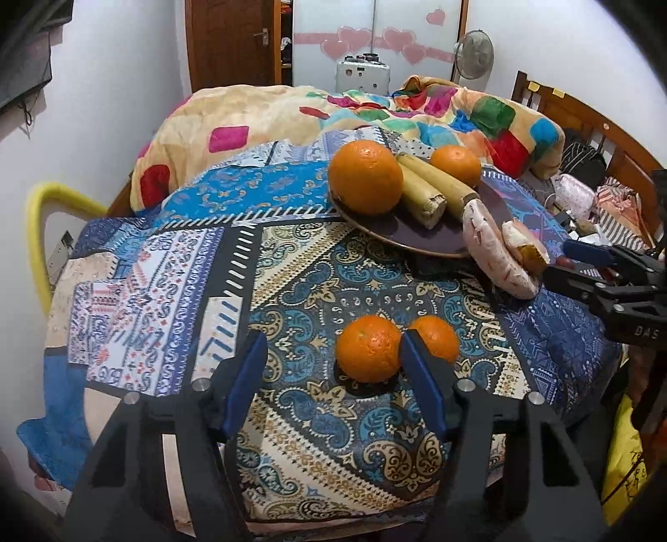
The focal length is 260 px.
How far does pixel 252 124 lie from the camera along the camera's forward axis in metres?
0.502

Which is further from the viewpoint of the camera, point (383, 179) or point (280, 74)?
point (280, 74)

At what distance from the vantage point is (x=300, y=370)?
0.138 metres

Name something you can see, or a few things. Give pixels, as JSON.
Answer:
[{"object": "brown plate", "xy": [417, 240]}]

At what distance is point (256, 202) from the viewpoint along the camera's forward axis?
9.88 inches

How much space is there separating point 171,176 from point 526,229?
664mm

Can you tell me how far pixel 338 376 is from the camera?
13.5 centimetres

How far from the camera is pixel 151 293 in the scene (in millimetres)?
167

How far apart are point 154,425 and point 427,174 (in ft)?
0.896

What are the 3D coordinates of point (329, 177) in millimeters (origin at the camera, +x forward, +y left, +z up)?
(200, 4, 74)

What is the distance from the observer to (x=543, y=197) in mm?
600

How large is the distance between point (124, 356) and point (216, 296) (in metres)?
0.088

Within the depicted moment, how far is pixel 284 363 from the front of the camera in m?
0.140

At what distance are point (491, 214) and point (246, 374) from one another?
26.9cm

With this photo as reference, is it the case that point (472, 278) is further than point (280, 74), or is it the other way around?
point (280, 74)

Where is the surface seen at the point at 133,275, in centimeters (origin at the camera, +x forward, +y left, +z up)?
(18.3, 18.6, -0.6)

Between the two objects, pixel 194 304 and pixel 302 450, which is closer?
pixel 302 450

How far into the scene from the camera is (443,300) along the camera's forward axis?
6.78 inches
